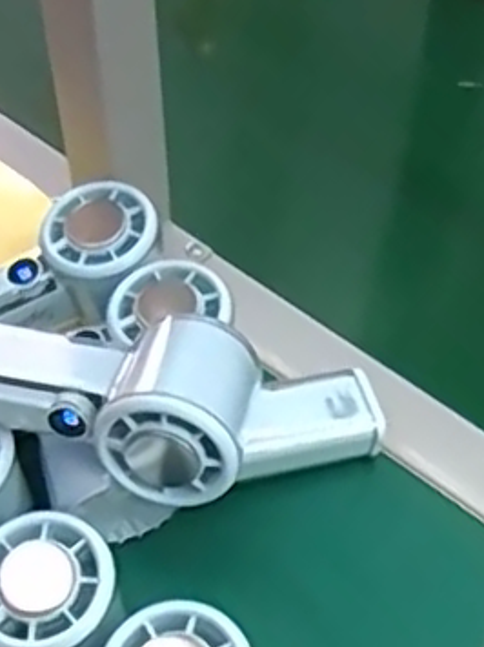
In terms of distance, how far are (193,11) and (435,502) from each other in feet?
2.125

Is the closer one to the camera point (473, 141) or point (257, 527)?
point (257, 527)

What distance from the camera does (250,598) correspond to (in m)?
0.475

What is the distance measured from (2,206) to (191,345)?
29.4cm

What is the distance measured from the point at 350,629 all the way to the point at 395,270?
0.549m

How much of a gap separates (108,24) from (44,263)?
0.117m

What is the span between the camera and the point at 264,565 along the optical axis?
482mm

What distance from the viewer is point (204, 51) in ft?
3.407

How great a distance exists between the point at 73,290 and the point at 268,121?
2.089 ft

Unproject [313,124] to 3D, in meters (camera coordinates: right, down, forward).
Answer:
(0.074, -0.206, 1.113)

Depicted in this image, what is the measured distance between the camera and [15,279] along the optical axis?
513 millimetres

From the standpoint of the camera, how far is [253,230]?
3.984ft

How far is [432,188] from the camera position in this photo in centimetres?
90.6

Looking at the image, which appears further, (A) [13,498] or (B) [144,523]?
(B) [144,523]

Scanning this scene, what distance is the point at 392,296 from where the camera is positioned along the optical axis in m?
1.004

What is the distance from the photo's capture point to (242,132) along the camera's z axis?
3.675 feet

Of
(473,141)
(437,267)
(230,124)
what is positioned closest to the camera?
(473,141)

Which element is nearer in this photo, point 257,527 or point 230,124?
point 257,527

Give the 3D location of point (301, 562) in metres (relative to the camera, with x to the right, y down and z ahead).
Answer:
(0.027, 0.108, 0.487)

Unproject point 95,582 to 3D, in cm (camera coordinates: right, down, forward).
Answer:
(-5.6, 9.8, 40.5)

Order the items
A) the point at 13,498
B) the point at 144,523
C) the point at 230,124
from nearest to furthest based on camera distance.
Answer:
the point at 13,498 → the point at 144,523 → the point at 230,124

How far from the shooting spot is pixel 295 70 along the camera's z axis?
3.548ft

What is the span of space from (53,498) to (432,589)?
177mm
